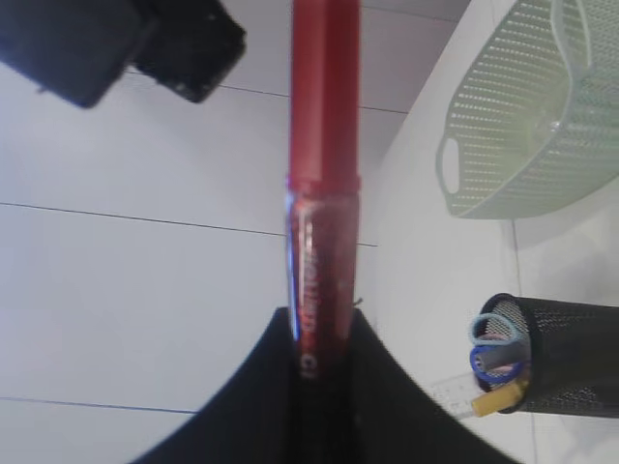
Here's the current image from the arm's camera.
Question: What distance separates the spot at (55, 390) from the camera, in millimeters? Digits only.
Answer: 924

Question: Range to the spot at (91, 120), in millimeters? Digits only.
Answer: 1102

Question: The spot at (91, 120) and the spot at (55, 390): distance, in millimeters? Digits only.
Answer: 583

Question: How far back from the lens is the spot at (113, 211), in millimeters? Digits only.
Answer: 1039

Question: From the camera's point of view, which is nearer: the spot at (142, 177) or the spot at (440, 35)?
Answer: spot at (142, 177)

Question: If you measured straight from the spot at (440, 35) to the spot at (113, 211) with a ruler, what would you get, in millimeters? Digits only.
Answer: 999

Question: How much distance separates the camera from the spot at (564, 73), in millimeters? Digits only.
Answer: 462

